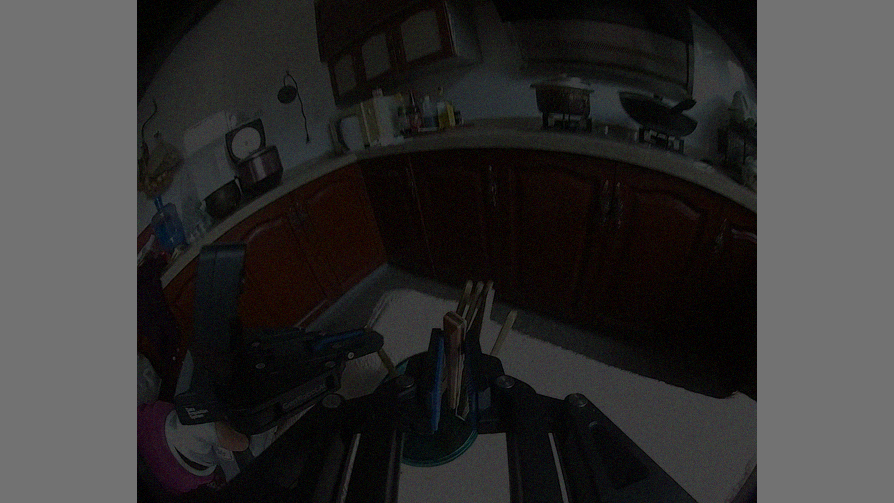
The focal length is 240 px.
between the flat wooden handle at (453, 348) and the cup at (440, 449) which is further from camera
the cup
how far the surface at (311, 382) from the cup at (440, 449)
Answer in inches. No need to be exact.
6 inches
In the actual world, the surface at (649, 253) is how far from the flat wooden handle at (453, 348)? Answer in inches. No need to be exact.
32 inches
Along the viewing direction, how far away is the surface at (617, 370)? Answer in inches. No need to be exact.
10 inches
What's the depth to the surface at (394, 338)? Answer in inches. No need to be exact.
16 inches
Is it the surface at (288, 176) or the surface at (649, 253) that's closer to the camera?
the surface at (649, 253)
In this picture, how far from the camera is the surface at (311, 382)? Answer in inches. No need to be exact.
4 inches
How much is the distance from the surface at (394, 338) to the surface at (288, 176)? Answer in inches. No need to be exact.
47 inches
